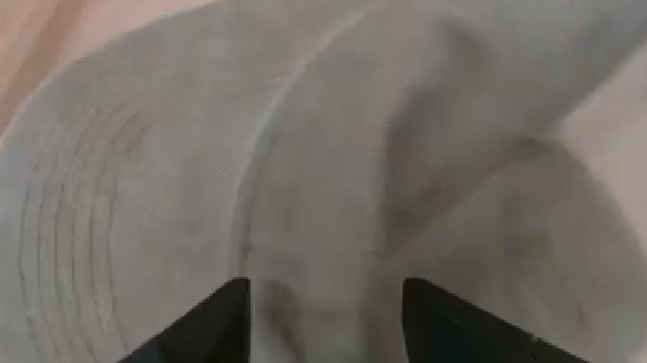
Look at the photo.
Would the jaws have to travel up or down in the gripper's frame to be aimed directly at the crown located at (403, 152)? Up.
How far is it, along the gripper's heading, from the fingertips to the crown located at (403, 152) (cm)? 3.6 centimeters.
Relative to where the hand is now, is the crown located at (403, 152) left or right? Right.
